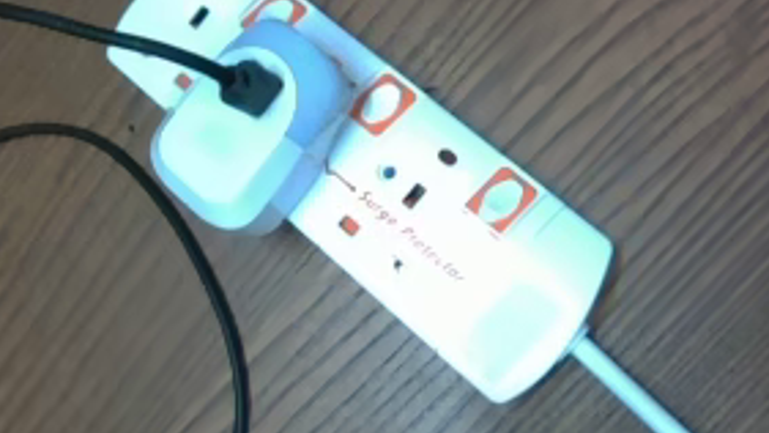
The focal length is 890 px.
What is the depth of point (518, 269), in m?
0.29
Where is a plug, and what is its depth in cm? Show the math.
Location: (247, 132)
Endpoints: (189, 208), (322, 52)
Size in pixels = √((322 - 189)² + (208 - 52)²) = 205 px
Physical size ≈ 6.7 cm
Depth = focal length × physical size / size in pixels = 890 × 6.7 / 205 = 29.1 cm
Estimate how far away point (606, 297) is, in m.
0.31
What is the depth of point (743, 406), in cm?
29.1
